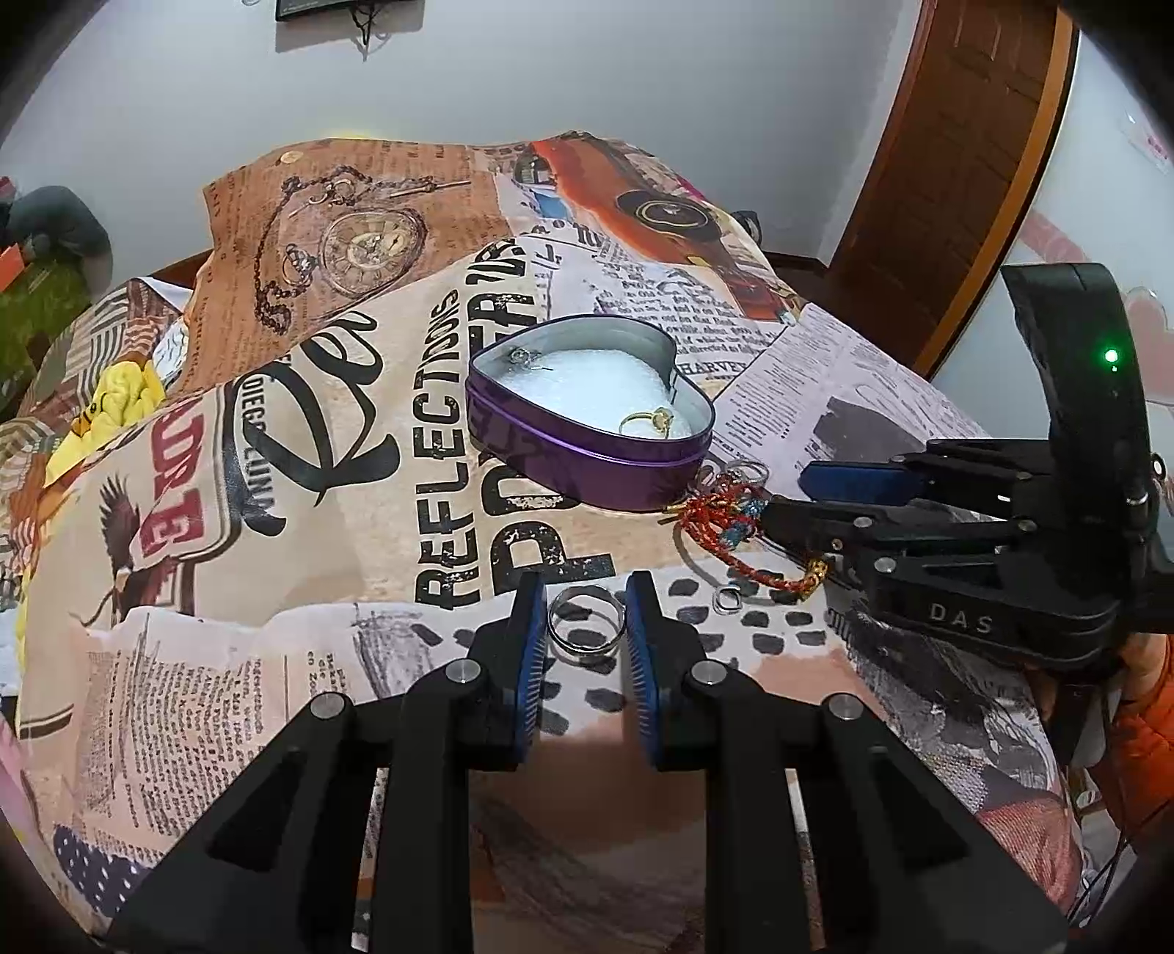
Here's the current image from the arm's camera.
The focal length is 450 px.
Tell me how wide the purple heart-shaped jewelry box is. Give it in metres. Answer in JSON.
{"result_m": 0.097}
